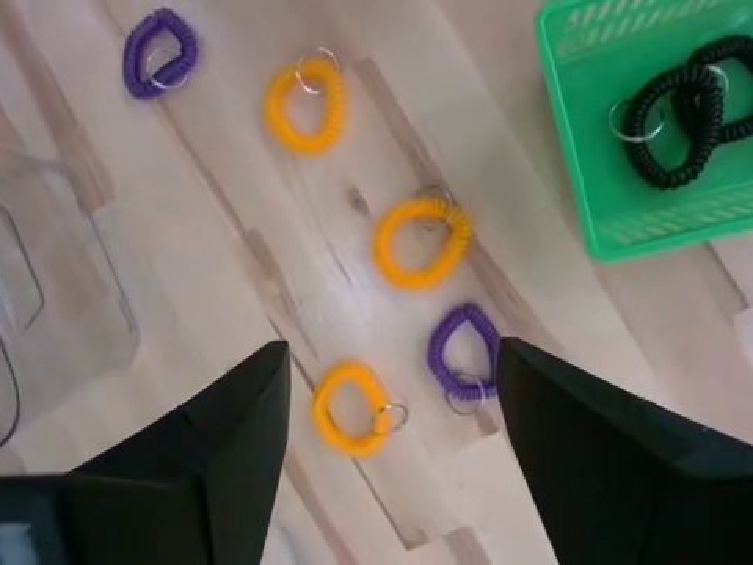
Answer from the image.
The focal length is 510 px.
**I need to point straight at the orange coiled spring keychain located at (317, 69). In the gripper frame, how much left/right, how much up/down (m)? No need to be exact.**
0.03 to the left, 0.07 up

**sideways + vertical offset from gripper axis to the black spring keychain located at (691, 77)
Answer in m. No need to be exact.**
0.15 to the right, 0.06 up

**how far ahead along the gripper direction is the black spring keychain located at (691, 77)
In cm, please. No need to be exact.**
16

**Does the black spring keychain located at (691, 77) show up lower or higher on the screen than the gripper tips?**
higher

